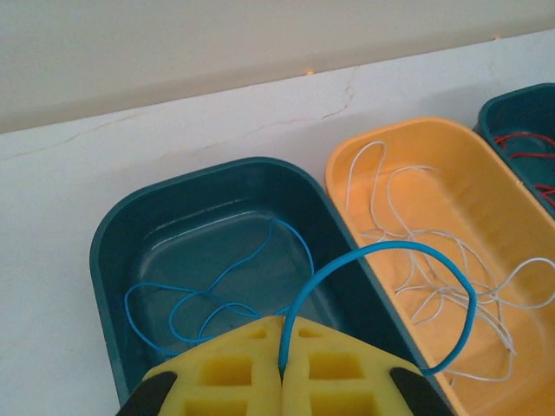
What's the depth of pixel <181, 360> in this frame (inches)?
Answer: roughly 2.7 inches
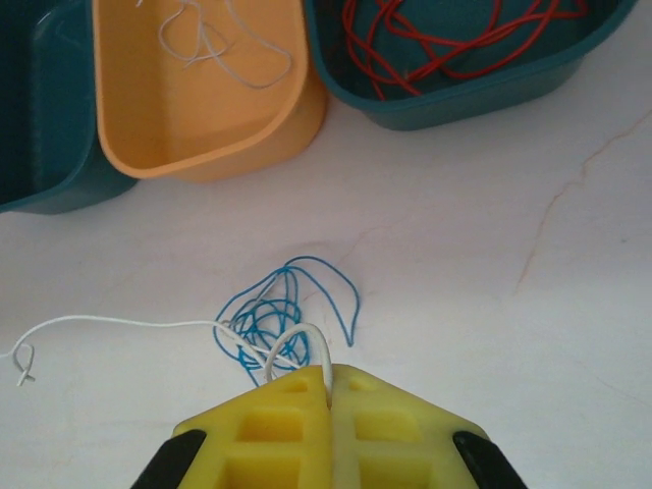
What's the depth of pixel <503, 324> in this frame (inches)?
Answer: roughly 9.4 inches
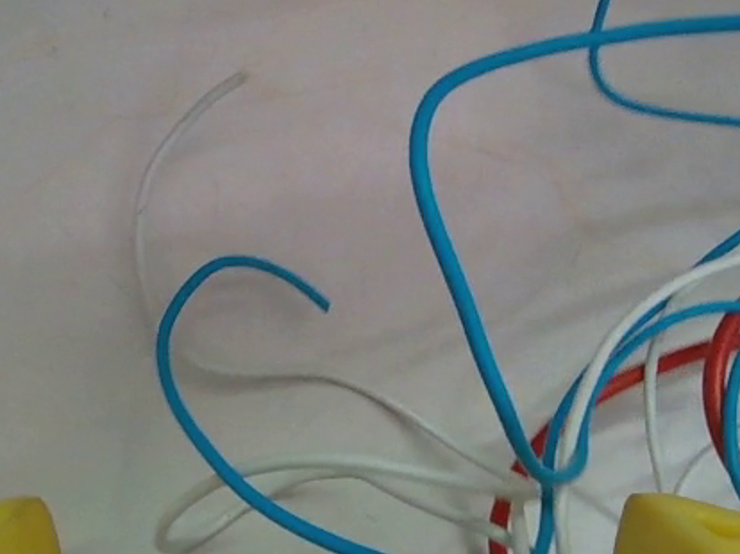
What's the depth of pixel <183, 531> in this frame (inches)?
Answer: roughly 4.5 inches
